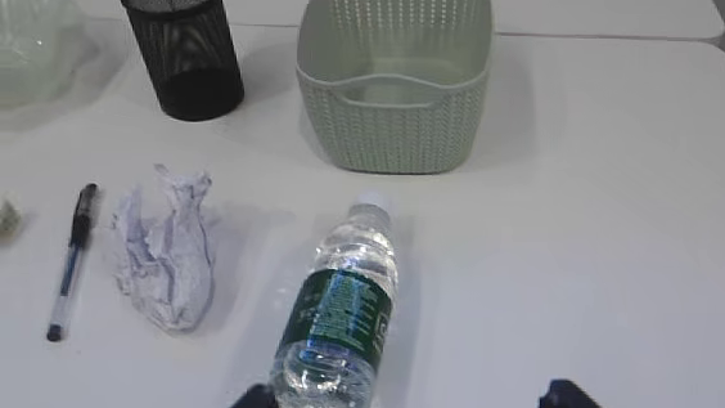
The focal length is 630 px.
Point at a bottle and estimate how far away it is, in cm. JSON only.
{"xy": [327, 362], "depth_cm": 34.5}
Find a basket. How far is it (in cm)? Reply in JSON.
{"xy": [392, 54], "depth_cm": 64.6}
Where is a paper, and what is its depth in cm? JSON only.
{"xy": [163, 272], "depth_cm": 41.8}
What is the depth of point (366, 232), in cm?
41.5
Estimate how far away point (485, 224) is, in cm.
49.4
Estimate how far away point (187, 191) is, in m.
0.44
